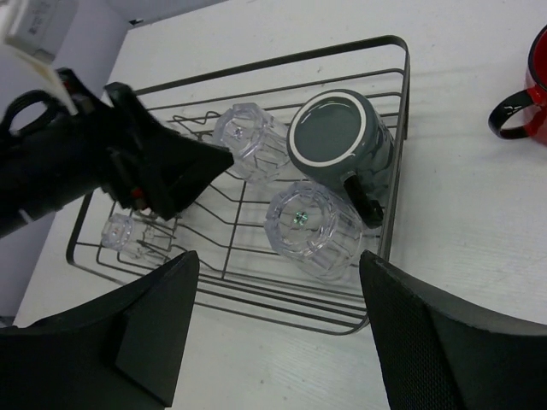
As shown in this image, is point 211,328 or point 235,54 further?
point 235,54

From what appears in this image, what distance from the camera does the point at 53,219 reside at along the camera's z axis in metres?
0.722

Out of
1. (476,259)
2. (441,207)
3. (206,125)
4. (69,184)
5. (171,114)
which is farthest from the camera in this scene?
(171,114)

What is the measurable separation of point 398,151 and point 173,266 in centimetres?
22.6

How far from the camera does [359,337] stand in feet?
1.082

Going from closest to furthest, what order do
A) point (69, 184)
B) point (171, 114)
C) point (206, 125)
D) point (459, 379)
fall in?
point (459, 379), point (69, 184), point (206, 125), point (171, 114)

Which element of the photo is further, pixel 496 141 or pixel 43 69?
pixel 496 141

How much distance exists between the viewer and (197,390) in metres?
0.405

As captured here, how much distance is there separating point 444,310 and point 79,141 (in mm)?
232

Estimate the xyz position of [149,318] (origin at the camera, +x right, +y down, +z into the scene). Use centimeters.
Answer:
(-3.7, 3.0, 9.4)

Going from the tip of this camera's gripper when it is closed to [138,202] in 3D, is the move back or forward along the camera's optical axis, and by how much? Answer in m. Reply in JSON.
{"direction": "forward", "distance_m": 0.098}

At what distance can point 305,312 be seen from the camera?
0.366 meters

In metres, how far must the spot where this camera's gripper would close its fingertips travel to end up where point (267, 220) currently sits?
0.143

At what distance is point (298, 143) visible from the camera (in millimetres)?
297

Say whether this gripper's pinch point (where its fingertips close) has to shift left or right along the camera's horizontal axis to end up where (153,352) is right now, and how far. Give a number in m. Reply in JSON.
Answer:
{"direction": "left", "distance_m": 0.036}

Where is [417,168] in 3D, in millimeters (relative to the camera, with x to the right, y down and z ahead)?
(143, -44, 350)

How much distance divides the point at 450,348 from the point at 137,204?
22.9cm

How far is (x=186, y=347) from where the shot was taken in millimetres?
433

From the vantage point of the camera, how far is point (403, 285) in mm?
104

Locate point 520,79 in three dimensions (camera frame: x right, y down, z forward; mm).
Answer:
(235, -128, 325)

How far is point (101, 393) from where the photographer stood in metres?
0.069

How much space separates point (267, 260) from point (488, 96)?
0.974 feet

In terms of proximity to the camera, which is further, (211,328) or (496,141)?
(211,328)

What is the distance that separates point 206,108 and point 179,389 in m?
0.417

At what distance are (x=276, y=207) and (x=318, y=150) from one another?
60 mm

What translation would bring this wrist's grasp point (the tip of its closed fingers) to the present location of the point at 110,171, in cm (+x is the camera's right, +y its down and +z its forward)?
(-11.7, -4.5, 8.4)

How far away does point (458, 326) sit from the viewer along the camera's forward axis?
0.072 meters
